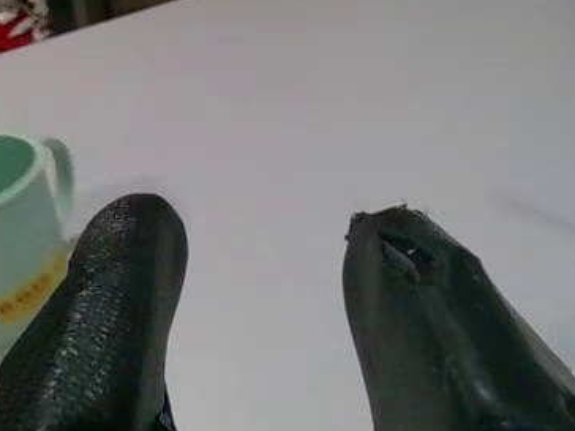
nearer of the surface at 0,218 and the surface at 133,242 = the surface at 133,242
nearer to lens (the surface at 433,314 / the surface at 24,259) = the surface at 433,314
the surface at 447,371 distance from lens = 0.068 m
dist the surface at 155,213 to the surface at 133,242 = 0.009 m
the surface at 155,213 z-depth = 0.089 m
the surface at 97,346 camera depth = 0.063 m
